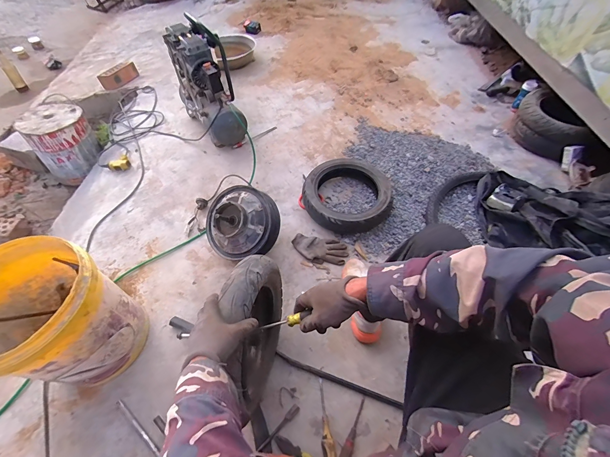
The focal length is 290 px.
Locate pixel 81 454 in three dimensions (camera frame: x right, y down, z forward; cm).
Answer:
(-56.3, 57.0, 73.9)

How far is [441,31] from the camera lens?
2.17m

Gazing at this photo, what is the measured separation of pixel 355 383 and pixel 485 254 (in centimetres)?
59.7

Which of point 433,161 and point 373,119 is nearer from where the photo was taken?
point 433,161

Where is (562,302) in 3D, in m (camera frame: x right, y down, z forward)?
(0.253, 0.073, 0.288)

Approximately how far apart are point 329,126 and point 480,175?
2.439ft

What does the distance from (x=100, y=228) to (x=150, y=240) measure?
0.23 m

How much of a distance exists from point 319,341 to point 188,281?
0.50m

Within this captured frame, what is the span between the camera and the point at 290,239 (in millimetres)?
1145

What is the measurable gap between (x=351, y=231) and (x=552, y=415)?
36.32 inches

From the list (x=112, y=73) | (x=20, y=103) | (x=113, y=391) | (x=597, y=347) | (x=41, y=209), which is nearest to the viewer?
(x=597, y=347)

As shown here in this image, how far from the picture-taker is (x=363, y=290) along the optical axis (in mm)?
450

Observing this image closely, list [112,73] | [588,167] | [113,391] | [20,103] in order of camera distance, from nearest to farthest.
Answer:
[113,391], [588,167], [112,73], [20,103]

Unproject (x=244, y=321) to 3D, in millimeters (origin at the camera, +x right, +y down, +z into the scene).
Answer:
(-111, 172, 540)

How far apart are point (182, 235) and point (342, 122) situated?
38.94 inches

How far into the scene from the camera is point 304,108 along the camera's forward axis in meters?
1.63

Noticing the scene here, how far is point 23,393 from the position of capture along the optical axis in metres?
0.84

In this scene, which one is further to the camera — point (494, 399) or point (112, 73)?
point (112, 73)

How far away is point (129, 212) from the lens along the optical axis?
47.21 inches

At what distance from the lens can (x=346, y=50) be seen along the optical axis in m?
1.96

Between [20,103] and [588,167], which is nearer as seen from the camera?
[588,167]

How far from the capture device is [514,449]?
230 mm

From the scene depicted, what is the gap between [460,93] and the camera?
1.68 meters
